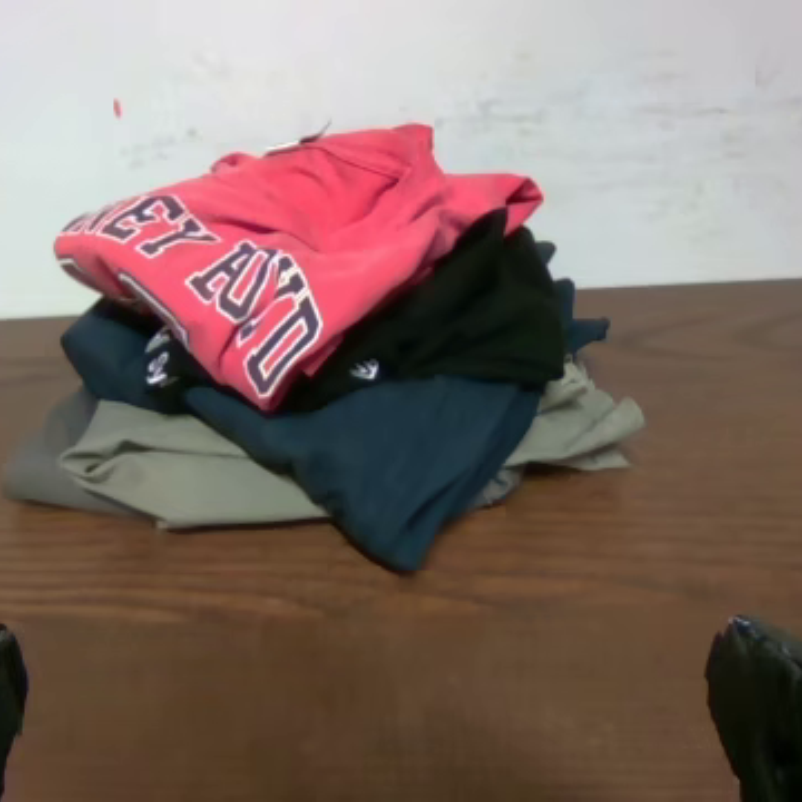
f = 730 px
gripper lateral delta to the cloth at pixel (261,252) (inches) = left 2.0
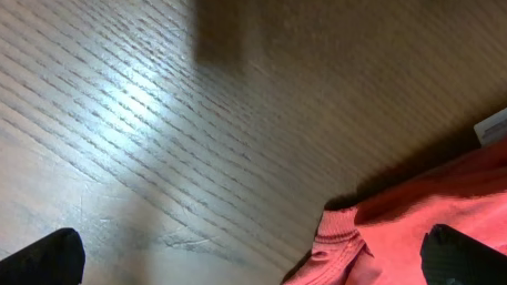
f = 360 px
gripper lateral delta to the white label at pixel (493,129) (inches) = right 4.6
